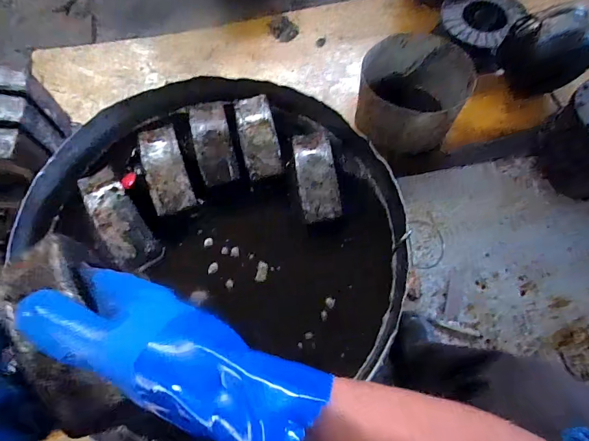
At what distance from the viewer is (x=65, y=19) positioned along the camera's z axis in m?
1.285

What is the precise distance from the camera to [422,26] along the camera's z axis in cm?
128.4

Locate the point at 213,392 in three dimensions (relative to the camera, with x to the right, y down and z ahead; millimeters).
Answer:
(-46, 97, 206)

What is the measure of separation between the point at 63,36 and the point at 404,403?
4.986 feet

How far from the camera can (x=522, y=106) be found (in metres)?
1.105

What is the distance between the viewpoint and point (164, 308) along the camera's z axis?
0.251 meters

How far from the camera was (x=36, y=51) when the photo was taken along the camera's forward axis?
3.935ft

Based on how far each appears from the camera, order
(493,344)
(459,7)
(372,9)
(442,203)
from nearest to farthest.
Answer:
(493,344), (442,203), (459,7), (372,9)

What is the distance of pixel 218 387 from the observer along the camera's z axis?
207 mm

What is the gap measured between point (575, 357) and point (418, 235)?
0.484m

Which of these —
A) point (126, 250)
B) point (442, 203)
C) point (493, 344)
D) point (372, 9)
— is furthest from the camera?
point (372, 9)

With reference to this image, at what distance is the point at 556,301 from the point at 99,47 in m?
1.582

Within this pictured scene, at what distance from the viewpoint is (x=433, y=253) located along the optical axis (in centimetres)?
94.1

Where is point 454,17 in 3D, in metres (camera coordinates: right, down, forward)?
(0.485, -0.615, 1.108)

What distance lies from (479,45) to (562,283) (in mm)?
713

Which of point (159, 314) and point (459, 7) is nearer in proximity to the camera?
point (159, 314)

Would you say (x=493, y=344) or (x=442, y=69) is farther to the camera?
(x=442, y=69)

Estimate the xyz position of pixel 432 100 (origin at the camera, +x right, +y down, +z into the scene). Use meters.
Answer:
(0.408, -0.356, 1.081)

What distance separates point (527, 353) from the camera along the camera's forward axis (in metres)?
0.886

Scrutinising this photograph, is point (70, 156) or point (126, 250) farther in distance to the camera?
point (70, 156)

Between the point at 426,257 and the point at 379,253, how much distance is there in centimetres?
38.0

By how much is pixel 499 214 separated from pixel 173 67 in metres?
1.083

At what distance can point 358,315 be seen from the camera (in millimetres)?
621
